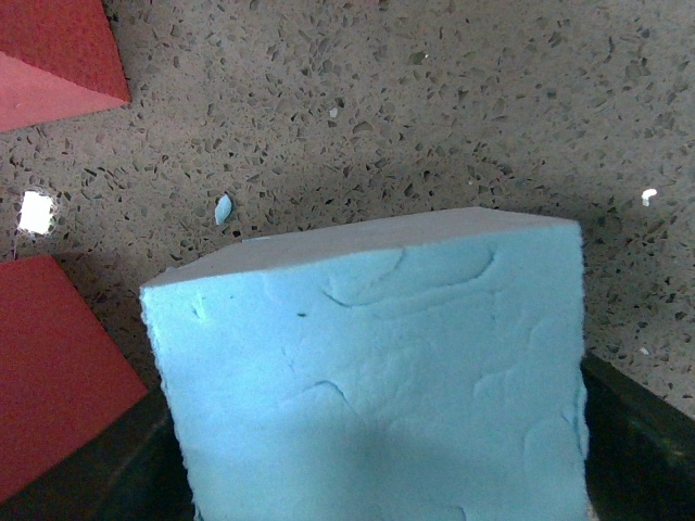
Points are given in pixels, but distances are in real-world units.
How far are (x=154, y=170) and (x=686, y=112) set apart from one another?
13.9 cm

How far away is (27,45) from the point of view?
0.078 m

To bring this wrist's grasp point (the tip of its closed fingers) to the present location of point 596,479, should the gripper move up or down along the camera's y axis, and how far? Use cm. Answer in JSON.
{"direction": "down", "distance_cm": 2.2}

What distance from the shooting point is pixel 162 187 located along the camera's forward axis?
115 millimetres

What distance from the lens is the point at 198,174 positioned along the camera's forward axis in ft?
0.374

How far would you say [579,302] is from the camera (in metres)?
0.058

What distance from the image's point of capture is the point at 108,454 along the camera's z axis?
6.3cm

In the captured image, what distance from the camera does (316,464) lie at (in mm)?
61

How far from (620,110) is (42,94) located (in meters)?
0.137

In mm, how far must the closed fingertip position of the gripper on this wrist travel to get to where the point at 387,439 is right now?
43

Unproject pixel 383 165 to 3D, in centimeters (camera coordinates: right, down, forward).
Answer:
(1.0, -2.6, 11.3)

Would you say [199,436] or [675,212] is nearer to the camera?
[199,436]

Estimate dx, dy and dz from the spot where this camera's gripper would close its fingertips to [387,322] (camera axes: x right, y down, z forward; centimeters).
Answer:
(-0.5, -1.1, -4.5)

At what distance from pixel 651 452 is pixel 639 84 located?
0.090 meters

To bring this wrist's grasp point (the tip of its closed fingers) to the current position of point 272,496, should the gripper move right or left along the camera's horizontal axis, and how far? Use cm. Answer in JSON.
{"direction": "left", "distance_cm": 2.1}

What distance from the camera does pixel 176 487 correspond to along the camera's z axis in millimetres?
71

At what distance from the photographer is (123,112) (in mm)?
112

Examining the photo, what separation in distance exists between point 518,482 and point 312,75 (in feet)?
0.326

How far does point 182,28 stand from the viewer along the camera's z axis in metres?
0.109

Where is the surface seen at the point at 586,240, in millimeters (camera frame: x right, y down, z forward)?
(64, -7, 115)

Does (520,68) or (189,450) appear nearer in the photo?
(189,450)

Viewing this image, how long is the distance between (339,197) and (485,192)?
0.038m

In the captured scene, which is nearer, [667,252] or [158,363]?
[158,363]

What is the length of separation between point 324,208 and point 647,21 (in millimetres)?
94

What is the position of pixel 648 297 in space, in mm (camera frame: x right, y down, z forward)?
(82, 8, 117)
